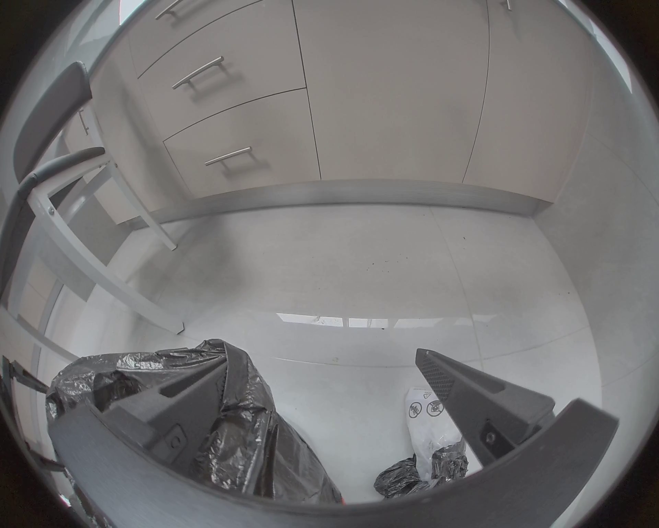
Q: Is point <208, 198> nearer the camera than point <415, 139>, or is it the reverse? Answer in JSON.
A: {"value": "point <415, 139>"}
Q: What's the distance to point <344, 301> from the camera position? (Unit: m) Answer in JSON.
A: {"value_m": 0.348}
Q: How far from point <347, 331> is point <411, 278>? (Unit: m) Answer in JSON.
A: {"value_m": 0.178}
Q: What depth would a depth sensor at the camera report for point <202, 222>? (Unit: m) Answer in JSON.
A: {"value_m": 0.602}
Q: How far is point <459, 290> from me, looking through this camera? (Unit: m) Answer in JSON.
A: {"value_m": 0.327}
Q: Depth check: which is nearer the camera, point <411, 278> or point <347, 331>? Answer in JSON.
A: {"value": "point <347, 331>"}
